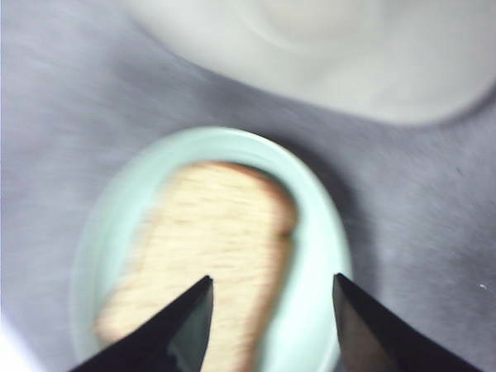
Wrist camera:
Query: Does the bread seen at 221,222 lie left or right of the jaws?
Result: Left.
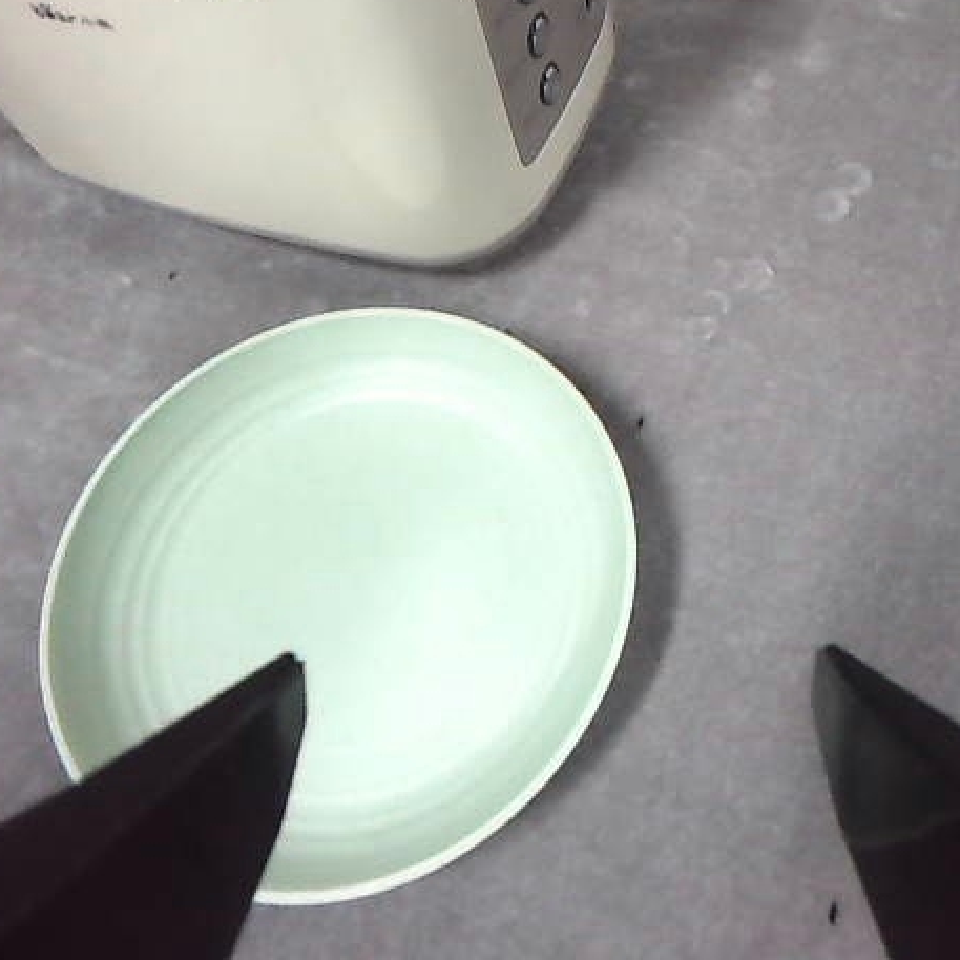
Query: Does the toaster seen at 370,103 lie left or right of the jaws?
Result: Left.
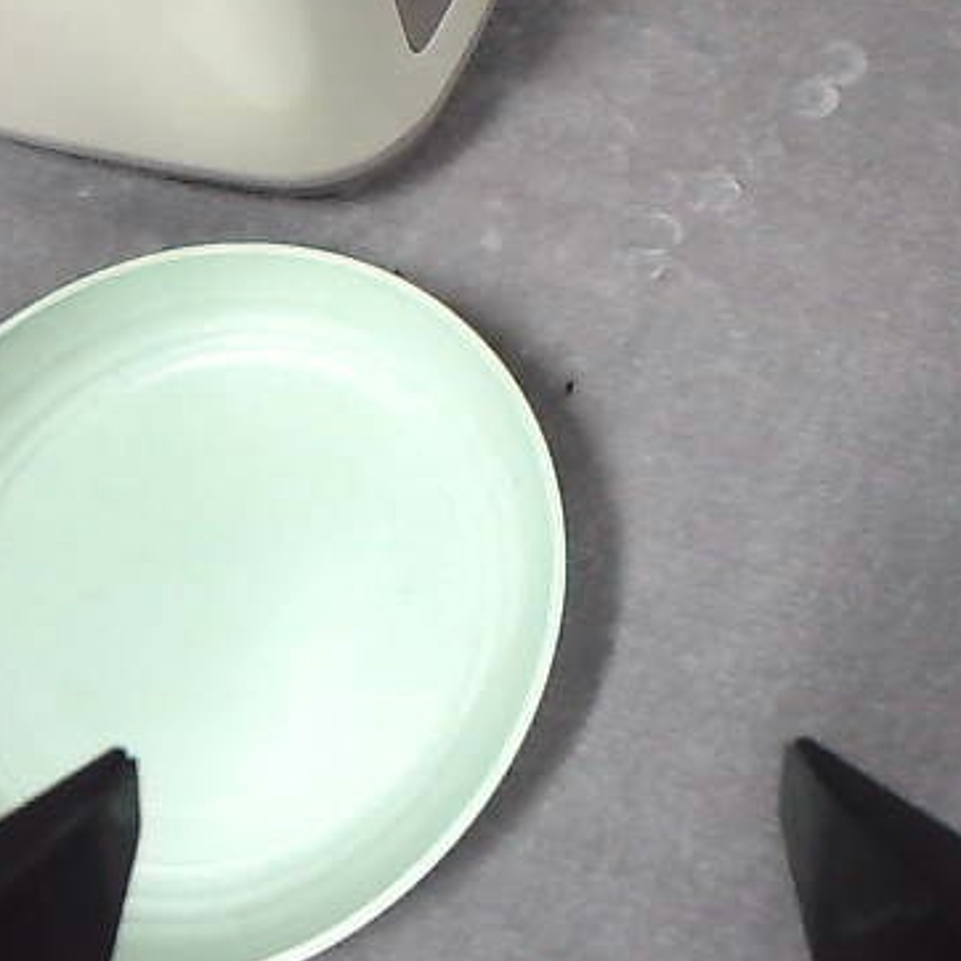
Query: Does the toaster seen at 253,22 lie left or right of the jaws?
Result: Left.
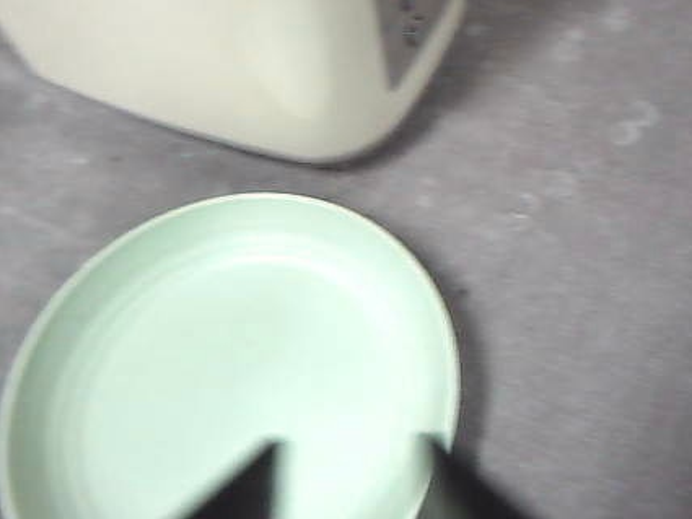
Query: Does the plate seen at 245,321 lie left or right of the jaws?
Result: Left.
